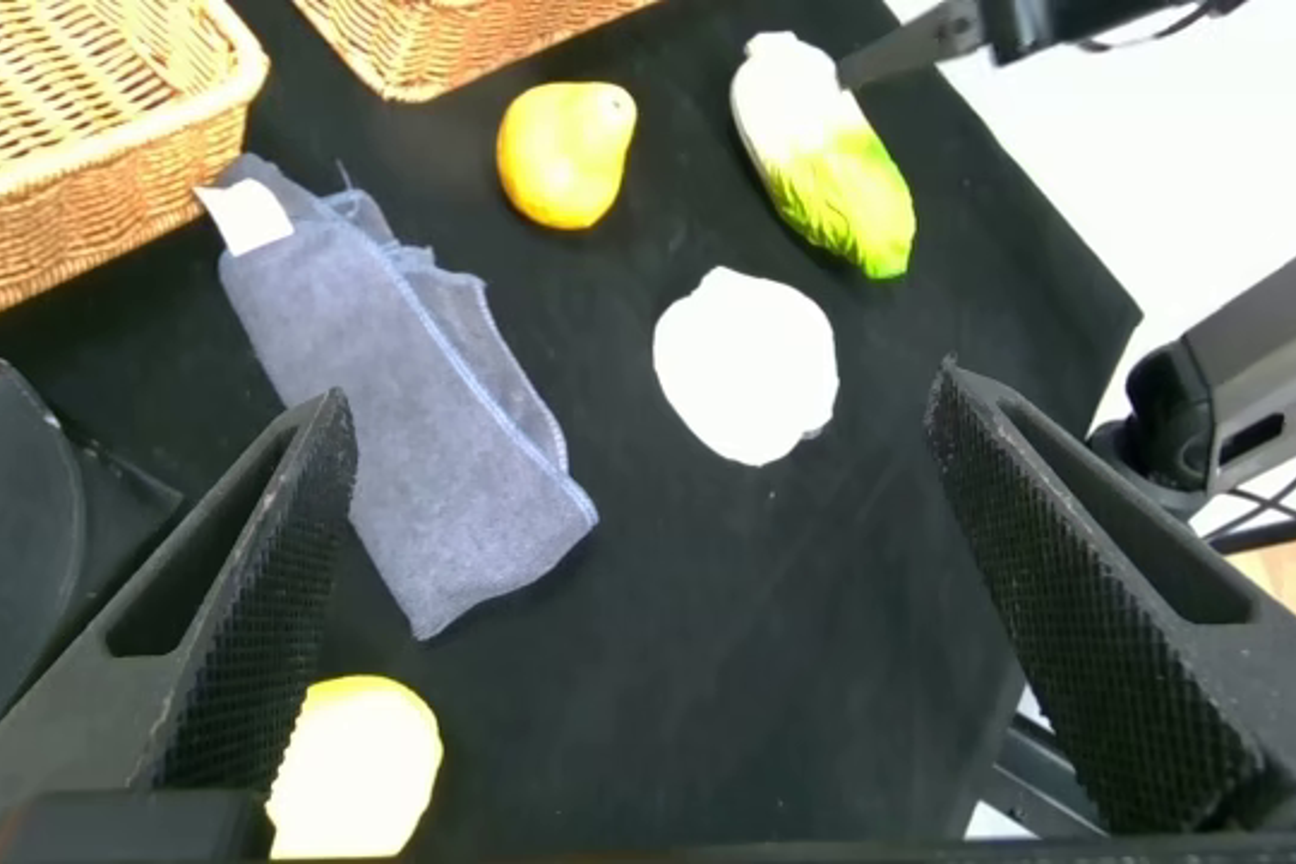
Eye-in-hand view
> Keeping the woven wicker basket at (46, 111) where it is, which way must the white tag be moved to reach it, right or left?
left
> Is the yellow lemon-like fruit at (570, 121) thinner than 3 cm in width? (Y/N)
N
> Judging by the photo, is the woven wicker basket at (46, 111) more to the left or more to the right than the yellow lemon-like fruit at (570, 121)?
left
